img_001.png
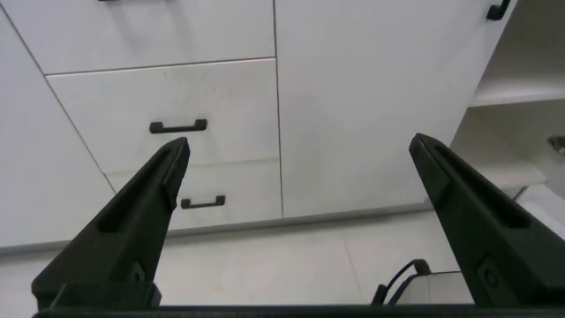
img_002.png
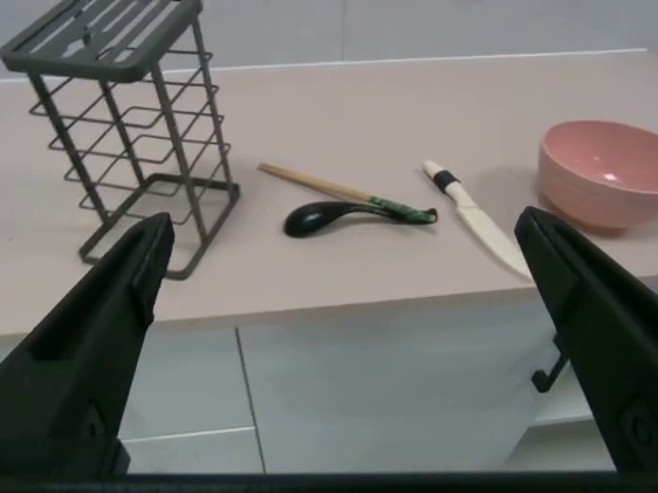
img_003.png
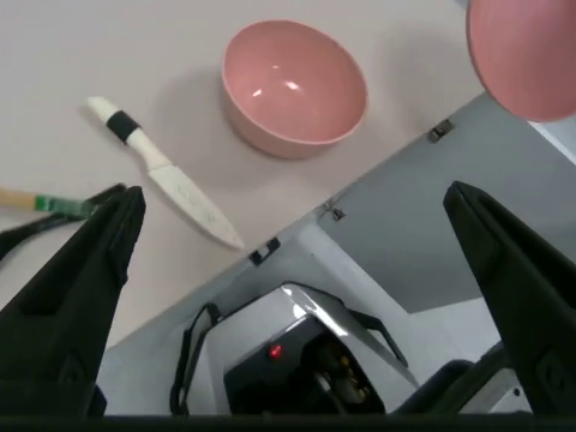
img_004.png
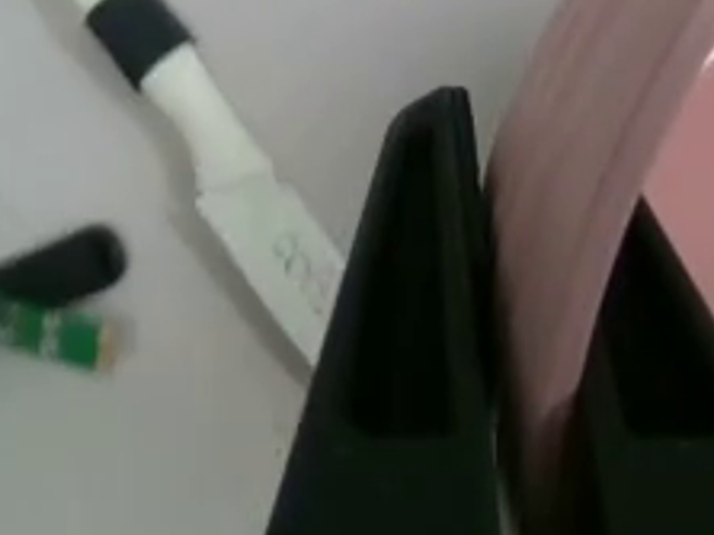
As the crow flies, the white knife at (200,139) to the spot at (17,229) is 0.06 m.
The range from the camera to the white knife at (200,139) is 0.30 m.
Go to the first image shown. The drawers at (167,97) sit 0.50 m from the camera.
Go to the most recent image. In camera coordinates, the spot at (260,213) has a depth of 0.30 m.
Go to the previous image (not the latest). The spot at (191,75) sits 0.43 m from the camera.
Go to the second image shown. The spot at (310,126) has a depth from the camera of 0.65 m.
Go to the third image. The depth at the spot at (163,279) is 0.34 m.
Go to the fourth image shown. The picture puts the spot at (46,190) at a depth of 0.30 m.
